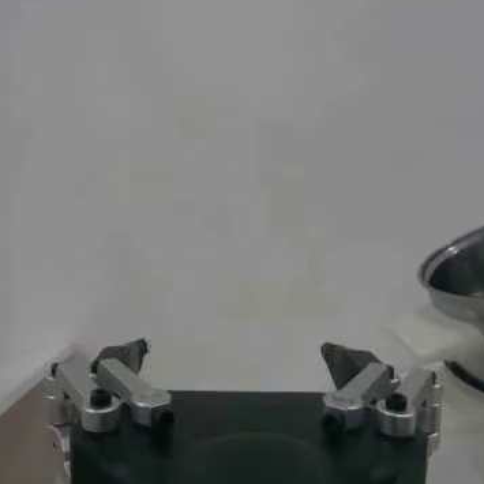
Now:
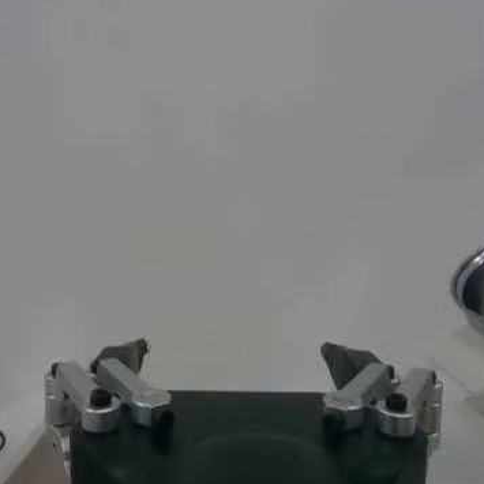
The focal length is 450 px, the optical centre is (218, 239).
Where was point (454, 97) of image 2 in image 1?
[451, 98]
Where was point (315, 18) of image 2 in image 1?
[320, 13]
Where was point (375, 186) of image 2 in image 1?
[368, 180]
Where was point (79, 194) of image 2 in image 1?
[84, 168]
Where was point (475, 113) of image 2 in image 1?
[470, 115]
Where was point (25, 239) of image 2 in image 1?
[30, 208]
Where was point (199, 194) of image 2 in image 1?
[198, 176]
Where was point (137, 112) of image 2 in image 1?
[144, 94]
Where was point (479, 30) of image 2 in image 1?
[479, 34]
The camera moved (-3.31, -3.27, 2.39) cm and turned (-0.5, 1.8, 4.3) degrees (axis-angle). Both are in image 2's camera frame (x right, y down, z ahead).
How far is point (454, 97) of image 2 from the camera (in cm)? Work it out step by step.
Match in image 1: (451, 98)
Lens distortion: small
Corrected for the turn = (451, 98) rotated by (0.5, -1.8, -4.3) degrees = (423, 79)
Disparity in x = 423 - 454 = -31 px
Pixels from centre = 423 - 218 = 205 px
Depth = (focal length × move right - pixels from centre × move ahead) / disparity = (450 × (-3.31) - 205 × 2.39) / (-31) = (-1489.5 - 489.95) / (-31) = -1979.45 / (-31) = 63.9 cm
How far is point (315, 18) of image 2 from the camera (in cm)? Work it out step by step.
Match in image 1: (320, 13)
Lens distortion: small
Corrected for the turn = (320, 13) rotated by (0.5, -1.8, -4.3) degrees = (288, 3)
Disparity in x = 288 - 315 = -27 px
Pixels from centre = 288 - 218 = 70 px
Depth = (focal length × move right - pixels from centre × move ahead) / disparity = (450 × (-3.31) - 70 × 2.39) / (-27) = (-1489.5 - 167.3) / (-27) = -1656.8 / (-27) = 61.4 cm
